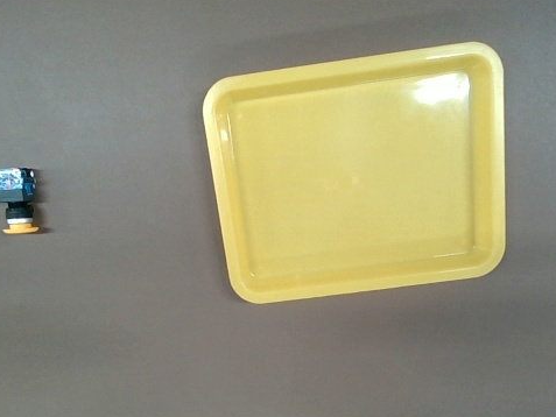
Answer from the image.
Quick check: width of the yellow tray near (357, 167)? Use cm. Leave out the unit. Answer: 33.1
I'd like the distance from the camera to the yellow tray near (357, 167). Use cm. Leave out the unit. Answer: 54.2
